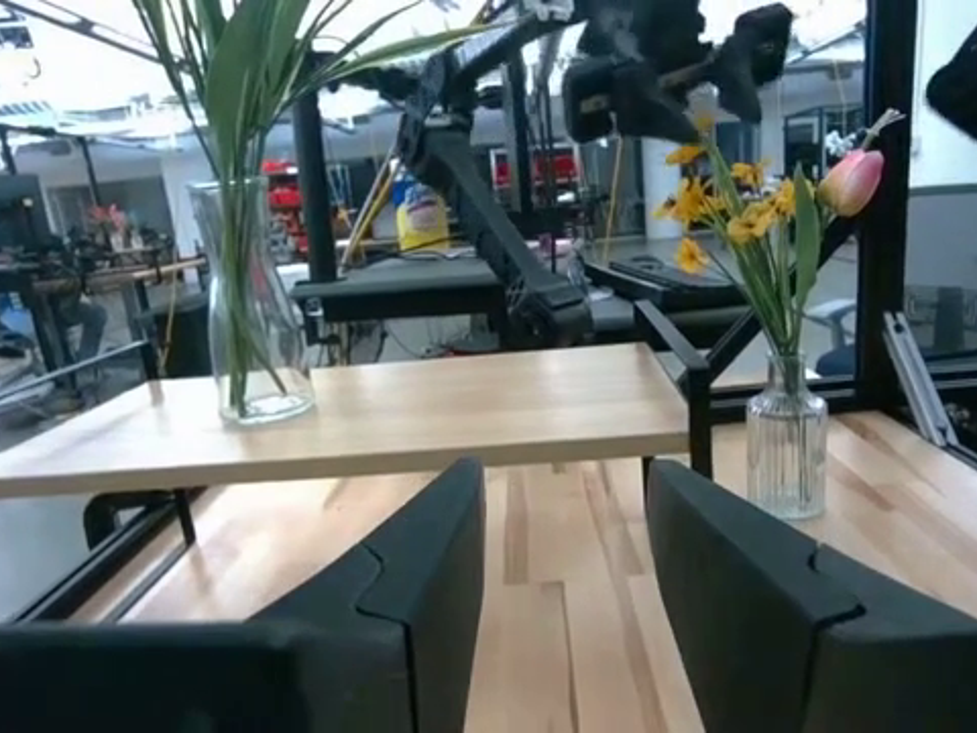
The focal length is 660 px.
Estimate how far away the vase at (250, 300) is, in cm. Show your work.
True size ≈ 4.5 cm
Endpoints: (211, 306), (287, 295)
Apparent size = √((287 - 211)² + (306 - 295)²) = 77 px
Depth = focal length · true size / apparent size = 660 · 4.5 / 77 = 38.6 cm
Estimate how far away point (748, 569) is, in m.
0.070
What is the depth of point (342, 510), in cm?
61.8
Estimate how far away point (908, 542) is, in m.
0.474
